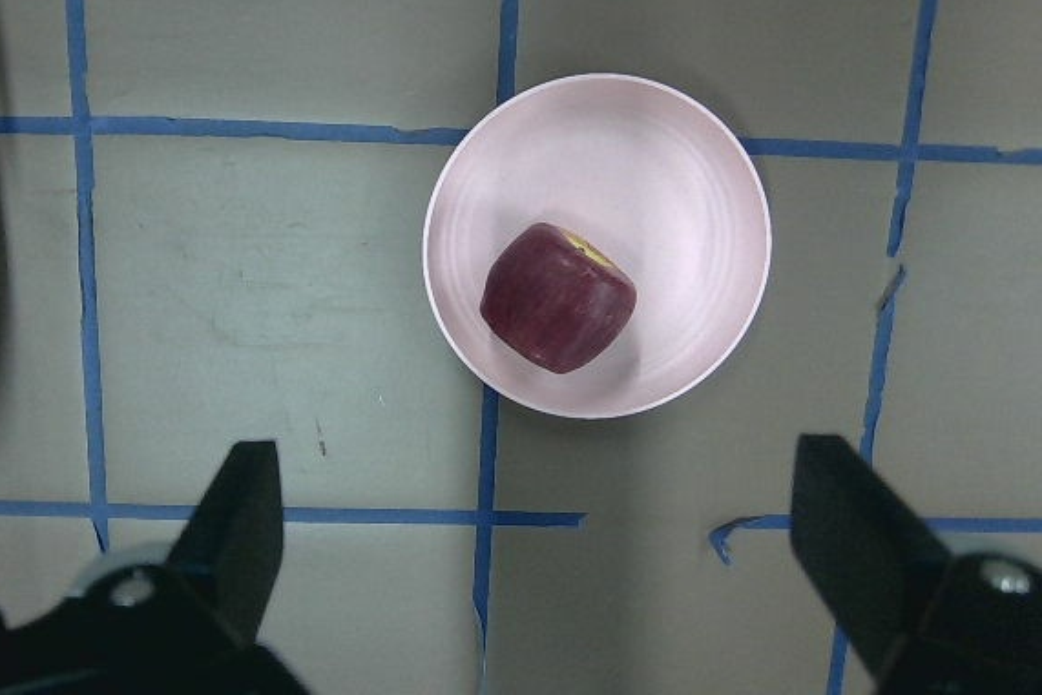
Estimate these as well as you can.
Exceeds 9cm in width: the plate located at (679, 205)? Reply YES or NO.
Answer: YES
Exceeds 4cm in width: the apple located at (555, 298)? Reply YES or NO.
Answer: YES
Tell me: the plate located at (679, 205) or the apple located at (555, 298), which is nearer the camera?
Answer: the apple
